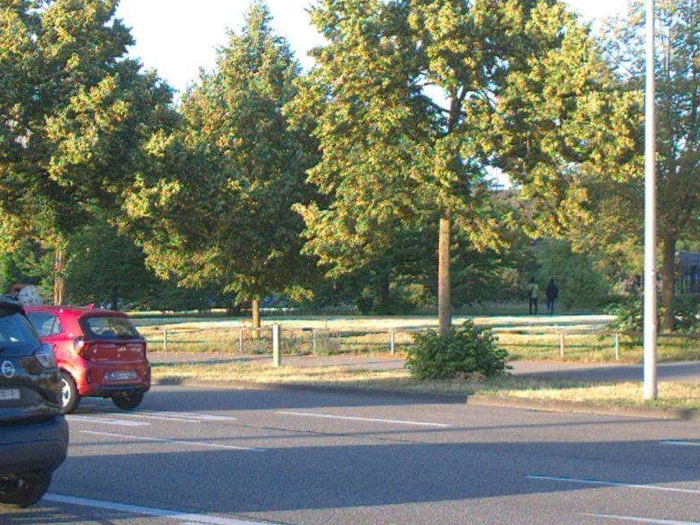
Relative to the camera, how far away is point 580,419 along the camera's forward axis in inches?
804

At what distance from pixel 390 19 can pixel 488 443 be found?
37.5 feet

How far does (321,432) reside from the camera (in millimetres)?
17657

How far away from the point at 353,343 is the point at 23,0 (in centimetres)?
1303

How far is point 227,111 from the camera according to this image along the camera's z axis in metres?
38.6

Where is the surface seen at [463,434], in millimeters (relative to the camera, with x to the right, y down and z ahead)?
(1370, 1998, 17719)

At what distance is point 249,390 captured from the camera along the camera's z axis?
25.4m

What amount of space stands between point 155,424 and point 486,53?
575 inches

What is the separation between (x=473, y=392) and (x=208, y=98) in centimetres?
1835

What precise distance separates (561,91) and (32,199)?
530 inches

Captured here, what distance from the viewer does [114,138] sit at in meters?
32.2

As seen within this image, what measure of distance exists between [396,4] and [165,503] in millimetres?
16753

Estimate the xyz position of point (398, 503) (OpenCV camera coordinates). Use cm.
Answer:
(37, 178, 1120)

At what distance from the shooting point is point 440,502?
11359mm

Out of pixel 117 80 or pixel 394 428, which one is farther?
pixel 117 80

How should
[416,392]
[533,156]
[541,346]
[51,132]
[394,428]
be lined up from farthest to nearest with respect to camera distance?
[541,346] > [51,132] > [533,156] > [416,392] > [394,428]

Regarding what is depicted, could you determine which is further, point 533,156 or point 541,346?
point 541,346

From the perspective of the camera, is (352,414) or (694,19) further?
(694,19)

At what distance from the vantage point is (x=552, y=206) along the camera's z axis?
28065 millimetres

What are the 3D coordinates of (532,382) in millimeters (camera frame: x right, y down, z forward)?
(3274, 2074, 26468)

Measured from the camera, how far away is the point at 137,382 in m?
20.0

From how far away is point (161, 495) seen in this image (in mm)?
11162

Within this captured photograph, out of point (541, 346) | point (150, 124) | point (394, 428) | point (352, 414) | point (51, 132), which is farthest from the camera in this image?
point (541, 346)
